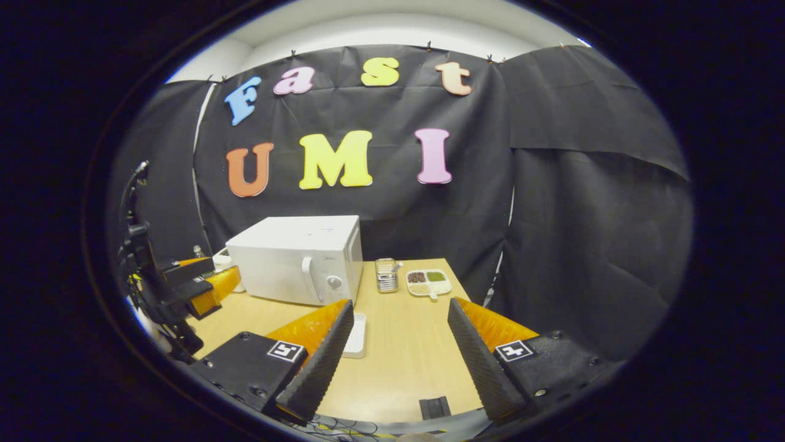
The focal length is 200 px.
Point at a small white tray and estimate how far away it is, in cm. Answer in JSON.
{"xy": [426, 287], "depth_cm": 65.5}
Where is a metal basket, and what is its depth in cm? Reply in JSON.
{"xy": [385, 264], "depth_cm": 71.8}
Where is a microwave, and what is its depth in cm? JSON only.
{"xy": [295, 253], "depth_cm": 46.8}
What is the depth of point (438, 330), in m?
0.461
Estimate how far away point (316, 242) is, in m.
0.502
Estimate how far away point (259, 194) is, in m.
0.833
